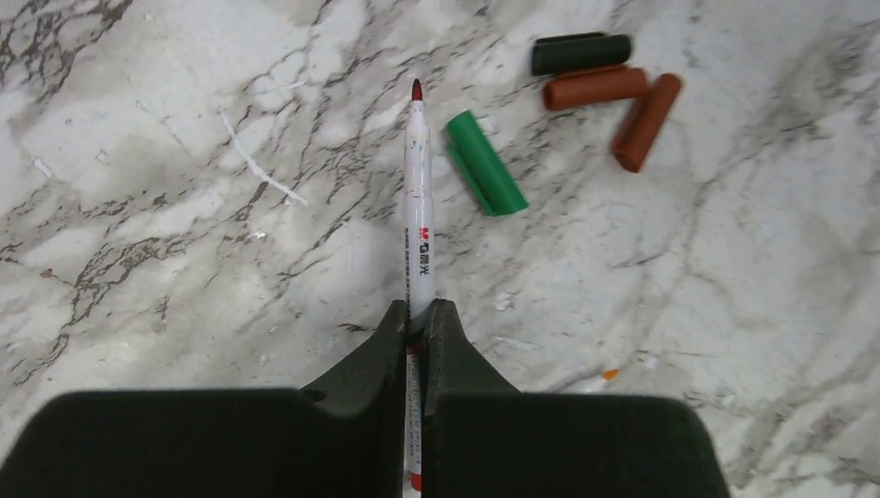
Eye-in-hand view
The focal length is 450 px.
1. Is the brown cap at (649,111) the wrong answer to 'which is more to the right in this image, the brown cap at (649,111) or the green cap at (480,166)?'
No.
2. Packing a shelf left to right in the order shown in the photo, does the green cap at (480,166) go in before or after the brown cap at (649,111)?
Before.
